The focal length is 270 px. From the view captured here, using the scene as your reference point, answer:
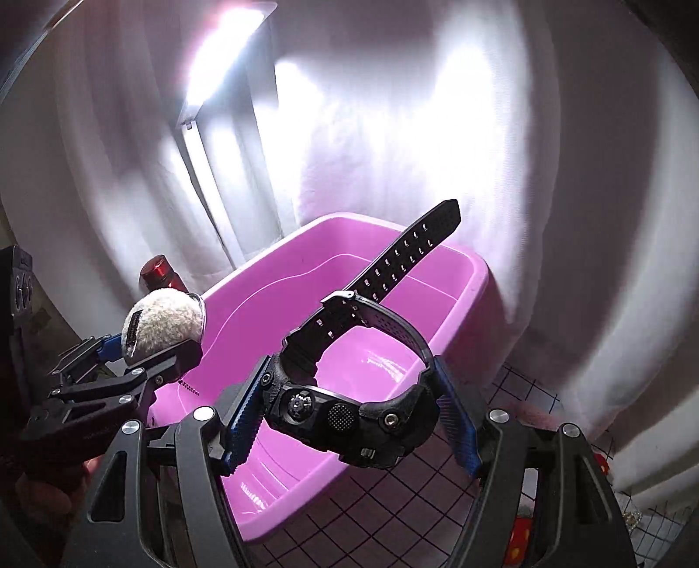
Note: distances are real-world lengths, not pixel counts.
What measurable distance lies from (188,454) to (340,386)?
1.131ft

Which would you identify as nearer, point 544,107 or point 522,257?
point 544,107

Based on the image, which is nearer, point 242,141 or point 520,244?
point 520,244

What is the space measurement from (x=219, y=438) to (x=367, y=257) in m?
0.350

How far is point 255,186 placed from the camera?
511 millimetres

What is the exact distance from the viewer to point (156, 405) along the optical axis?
197 mm

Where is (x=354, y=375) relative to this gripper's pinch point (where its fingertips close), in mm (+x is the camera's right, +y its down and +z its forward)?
(6, 81, 266)

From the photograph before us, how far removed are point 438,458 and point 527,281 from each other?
23.9 centimetres

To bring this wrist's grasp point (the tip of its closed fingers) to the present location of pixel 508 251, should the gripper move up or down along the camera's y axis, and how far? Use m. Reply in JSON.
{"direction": "up", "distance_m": 0.078}

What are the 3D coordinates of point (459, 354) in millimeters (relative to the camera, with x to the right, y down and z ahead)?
(154, 80, 352)

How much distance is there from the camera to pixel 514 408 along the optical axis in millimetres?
305

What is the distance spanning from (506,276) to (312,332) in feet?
0.685

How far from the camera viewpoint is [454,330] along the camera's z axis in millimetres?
205

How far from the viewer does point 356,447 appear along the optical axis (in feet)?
0.228

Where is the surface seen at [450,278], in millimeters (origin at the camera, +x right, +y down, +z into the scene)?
(119, -23, 306)

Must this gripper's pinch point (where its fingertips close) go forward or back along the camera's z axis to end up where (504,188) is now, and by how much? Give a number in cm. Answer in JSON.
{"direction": "forward", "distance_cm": 4.9}

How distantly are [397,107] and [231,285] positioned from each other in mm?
303

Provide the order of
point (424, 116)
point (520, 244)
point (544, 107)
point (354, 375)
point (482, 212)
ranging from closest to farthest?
point (544, 107) → point (520, 244) → point (482, 212) → point (424, 116) → point (354, 375)

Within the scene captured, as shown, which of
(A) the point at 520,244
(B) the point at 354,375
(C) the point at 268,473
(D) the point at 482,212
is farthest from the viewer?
(B) the point at 354,375

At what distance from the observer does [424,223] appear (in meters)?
0.128

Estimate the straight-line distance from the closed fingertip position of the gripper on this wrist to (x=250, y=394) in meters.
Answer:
0.057

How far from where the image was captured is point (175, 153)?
363 millimetres

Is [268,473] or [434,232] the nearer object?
[434,232]

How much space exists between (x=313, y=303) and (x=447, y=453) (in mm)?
298

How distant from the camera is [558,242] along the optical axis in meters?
0.217

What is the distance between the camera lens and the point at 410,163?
313mm

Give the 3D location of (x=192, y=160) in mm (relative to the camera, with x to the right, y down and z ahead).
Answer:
(-283, -244, 373)
